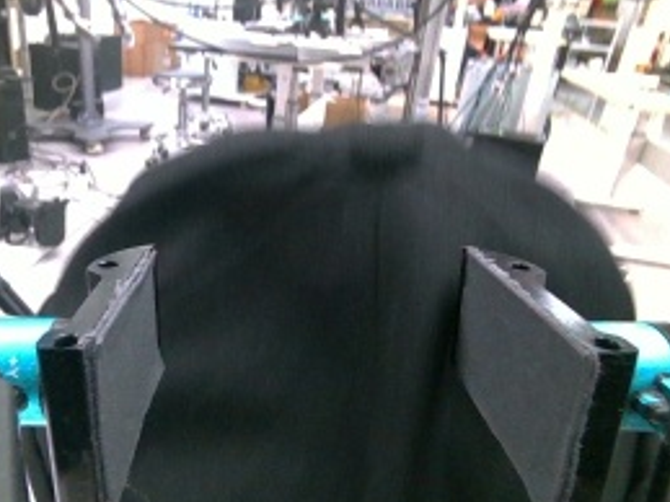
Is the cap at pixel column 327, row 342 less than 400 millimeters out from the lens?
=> Yes
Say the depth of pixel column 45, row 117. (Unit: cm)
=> Somewhere near 337.3 centimeters.
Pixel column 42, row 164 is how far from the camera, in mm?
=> Its depth is about 2933 millimeters.
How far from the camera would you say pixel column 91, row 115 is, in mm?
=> 3473 millimeters.
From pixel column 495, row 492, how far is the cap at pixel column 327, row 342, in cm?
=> Estimated: 5.9 centimeters.
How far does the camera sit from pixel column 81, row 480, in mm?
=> Roughly 74 millimeters.
